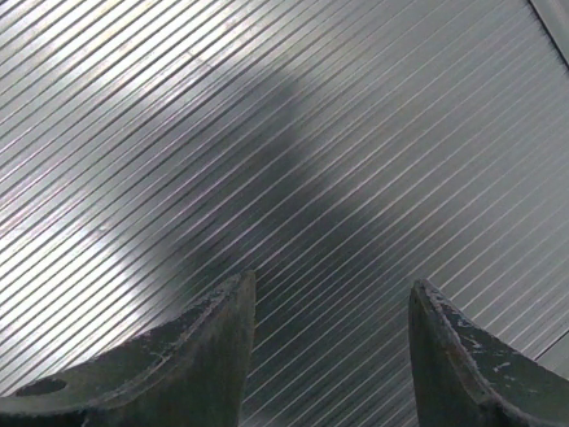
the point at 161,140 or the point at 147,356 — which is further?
the point at 161,140

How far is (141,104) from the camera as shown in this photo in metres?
0.14

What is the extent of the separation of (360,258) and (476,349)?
0.07 m

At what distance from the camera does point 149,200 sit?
0.481 ft

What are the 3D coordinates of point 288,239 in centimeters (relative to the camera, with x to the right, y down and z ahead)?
(0.1, 0.7, 15.2)

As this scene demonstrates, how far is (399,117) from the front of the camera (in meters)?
0.15

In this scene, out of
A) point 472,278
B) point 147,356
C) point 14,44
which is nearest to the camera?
point 147,356

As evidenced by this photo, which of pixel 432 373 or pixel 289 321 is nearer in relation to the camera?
pixel 432 373

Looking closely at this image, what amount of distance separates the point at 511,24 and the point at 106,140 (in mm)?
111

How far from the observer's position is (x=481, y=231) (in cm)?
15.7

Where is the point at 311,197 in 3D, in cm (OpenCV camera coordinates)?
(0.8, -0.4, 15.1)

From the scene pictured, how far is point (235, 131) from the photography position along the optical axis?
0.478 feet

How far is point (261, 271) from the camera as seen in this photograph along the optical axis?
153 millimetres

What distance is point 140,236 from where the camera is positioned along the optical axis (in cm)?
14.8

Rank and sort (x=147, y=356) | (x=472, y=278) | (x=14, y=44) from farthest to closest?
(x=472, y=278), (x=14, y=44), (x=147, y=356)

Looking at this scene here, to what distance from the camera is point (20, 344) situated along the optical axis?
148 millimetres

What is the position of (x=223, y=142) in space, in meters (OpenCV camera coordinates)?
(-0.015, -0.018, 0.146)

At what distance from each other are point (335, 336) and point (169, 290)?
0.155ft

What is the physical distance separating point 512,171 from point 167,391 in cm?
11.6

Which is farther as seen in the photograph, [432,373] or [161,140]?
[161,140]

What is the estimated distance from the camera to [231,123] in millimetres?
145

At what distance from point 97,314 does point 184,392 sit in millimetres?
68

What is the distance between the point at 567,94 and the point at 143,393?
139 millimetres
